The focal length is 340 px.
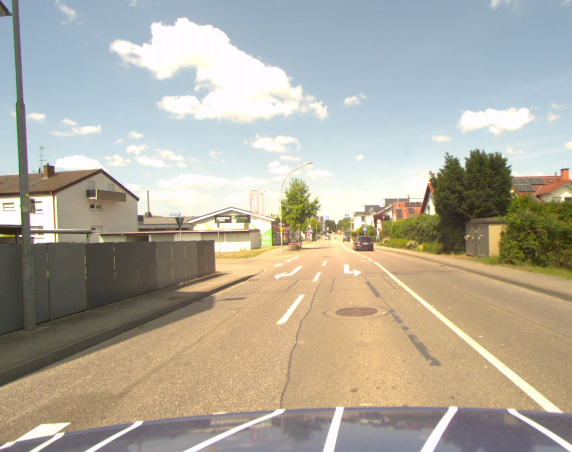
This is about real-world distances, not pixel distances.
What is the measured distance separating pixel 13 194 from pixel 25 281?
143 centimetres

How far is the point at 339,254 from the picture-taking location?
27.4m

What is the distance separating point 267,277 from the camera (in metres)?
14.8

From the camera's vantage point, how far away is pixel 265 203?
143 ft

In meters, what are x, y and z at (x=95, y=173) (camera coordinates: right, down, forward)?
(-22.64, -6.35, 46.23)

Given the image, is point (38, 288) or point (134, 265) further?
point (134, 265)

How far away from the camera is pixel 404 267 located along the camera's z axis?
15633 millimetres

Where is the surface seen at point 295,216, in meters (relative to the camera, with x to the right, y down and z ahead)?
(1.56, -1.13, 39.08)

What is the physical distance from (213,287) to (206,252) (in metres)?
2.45

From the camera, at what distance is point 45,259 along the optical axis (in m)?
6.94

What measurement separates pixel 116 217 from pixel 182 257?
4114cm

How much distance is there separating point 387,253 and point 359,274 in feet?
51.0

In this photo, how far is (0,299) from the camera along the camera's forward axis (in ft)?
20.1

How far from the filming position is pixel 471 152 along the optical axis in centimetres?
1842

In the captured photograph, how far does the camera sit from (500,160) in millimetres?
17371

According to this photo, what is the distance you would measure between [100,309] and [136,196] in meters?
46.8

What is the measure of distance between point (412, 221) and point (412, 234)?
4.16ft

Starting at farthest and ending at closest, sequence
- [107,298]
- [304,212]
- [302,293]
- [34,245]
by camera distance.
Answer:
[304,212] → [34,245] → [302,293] → [107,298]

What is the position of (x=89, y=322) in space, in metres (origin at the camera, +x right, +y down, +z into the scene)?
(-3.82, 1.95, 7.42)

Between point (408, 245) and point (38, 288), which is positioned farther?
point (408, 245)

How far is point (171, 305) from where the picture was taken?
9.07m

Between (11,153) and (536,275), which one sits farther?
(536,275)

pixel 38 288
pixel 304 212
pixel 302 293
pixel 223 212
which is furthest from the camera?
pixel 223 212
